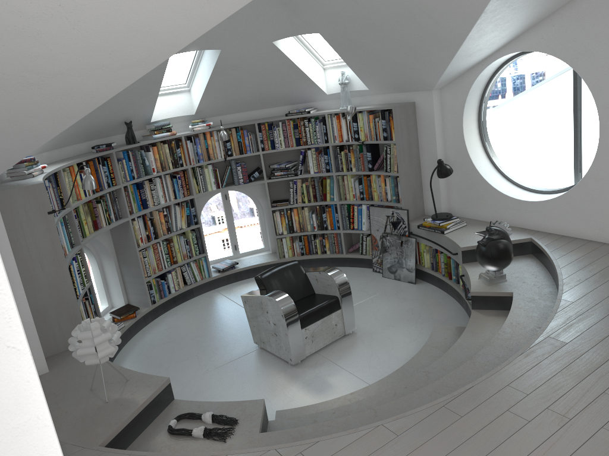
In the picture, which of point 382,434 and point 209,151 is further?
point 209,151

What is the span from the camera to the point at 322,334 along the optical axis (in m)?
4.99

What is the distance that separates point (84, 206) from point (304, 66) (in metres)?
2.89

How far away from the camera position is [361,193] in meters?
6.63

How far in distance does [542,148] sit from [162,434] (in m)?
23.5

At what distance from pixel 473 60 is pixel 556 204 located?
1.62 m

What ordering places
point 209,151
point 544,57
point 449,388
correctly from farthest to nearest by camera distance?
1. point 544,57
2. point 209,151
3. point 449,388

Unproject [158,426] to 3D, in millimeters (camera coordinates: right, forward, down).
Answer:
(-942, 3401, 1385)

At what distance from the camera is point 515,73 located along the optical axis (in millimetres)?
32932

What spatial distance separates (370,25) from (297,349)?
3.01m

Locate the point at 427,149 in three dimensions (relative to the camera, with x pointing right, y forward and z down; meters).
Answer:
(1.43, 6.09, -0.73)

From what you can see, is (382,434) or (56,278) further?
(56,278)

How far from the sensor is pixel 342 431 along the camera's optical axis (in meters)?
3.10

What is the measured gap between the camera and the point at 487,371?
11.4 ft

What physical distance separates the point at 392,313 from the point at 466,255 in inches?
39.0

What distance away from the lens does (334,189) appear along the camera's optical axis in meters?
6.79

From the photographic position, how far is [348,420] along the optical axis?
3.19 m

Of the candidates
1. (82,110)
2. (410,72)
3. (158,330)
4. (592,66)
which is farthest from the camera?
(158,330)

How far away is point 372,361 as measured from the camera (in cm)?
472

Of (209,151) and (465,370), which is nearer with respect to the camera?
(465,370)

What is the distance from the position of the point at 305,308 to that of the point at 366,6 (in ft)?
8.99

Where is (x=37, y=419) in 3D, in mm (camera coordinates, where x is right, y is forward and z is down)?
(-739, 1457, 574)

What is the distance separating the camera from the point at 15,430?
4.69 feet
